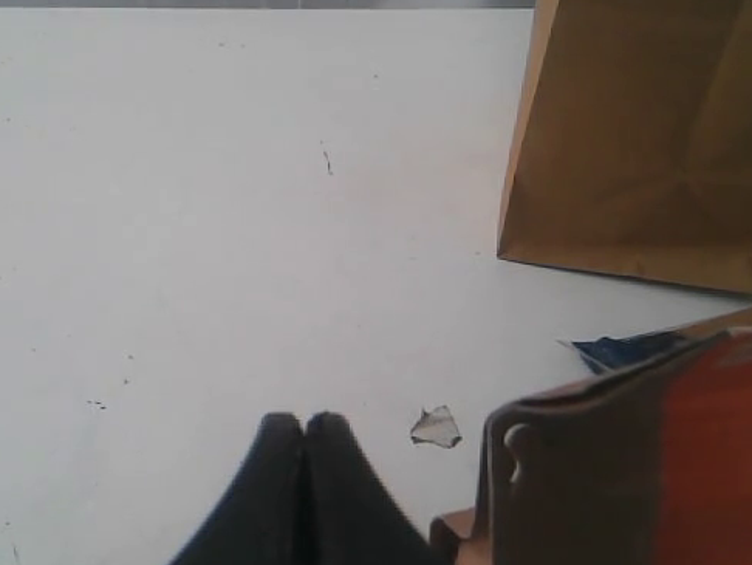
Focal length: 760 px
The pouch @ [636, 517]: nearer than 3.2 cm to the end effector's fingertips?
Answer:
No
